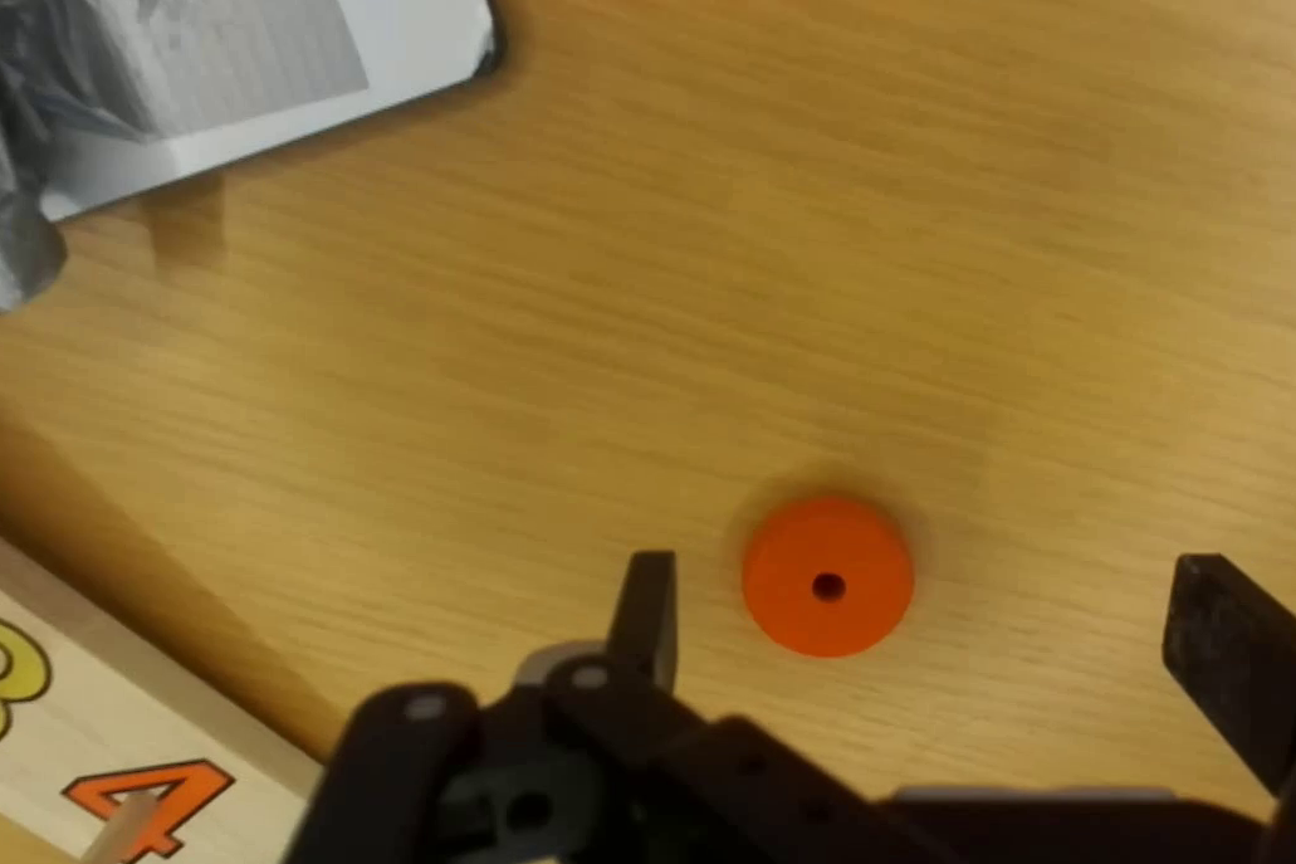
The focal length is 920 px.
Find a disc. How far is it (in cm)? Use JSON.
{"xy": [829, 552], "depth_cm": 19.8}
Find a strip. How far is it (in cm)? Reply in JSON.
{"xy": [82, 706], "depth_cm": 20.3}
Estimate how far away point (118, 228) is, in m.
0.186
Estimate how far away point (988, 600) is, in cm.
21.2
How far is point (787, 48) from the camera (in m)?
0.172
